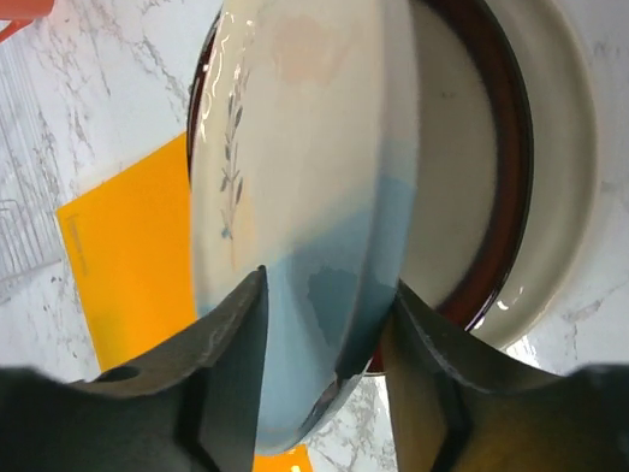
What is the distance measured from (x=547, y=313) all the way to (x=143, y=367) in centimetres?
16.8

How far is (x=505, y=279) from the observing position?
18.5 cm

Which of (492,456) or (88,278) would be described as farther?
(88,278)

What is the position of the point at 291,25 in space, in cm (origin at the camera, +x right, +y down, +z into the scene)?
(-0.8, -7.5, 16.5)

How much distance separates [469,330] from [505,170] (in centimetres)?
6.8

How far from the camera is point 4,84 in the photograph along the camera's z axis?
0.56 m

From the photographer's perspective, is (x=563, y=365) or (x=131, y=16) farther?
(x=131, y=16)

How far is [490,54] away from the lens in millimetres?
174

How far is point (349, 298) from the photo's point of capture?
4.74 inches

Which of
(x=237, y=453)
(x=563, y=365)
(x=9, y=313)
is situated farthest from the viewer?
(x=9, y=313)

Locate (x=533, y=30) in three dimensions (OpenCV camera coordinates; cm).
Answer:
(8.3, -7.8, 17.2)

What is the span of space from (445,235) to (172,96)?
230mm

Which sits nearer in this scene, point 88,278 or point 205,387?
point 205,387

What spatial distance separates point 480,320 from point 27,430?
7.28 inches

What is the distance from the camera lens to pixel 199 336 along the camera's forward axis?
95 mm

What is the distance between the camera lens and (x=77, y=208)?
17.02 inches

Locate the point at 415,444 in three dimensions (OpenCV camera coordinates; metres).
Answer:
(0.018, 0.038, 0.085)

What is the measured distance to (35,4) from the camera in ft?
1.40

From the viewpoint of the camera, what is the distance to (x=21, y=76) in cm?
52.1

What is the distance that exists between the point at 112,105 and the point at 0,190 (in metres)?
0.35

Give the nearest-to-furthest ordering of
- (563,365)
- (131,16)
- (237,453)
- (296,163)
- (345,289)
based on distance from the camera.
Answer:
(237,453)
(345,289)
(296,163)
(563,365)
(131,16)

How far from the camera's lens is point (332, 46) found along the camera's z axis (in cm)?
13.6

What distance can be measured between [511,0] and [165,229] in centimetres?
28.4
